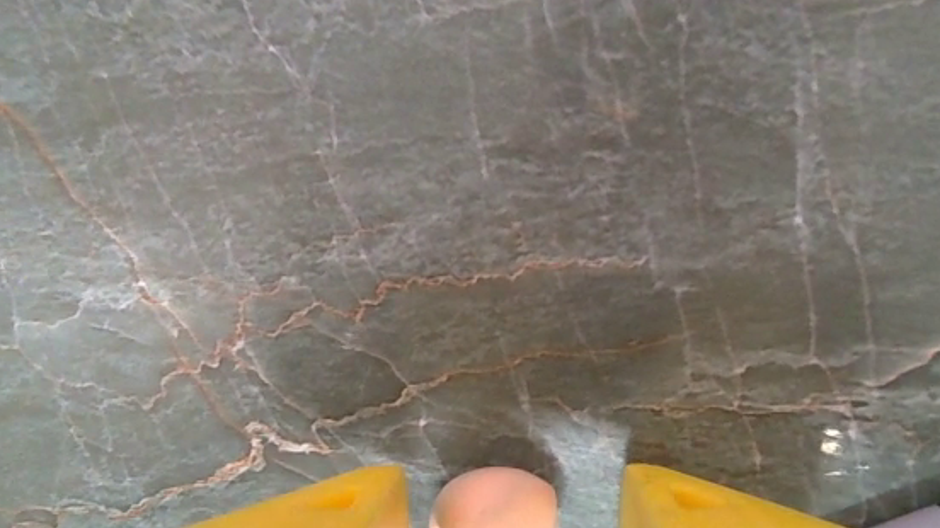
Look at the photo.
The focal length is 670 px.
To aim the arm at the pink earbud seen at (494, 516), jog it 3 mm to the left and 2 mm down.
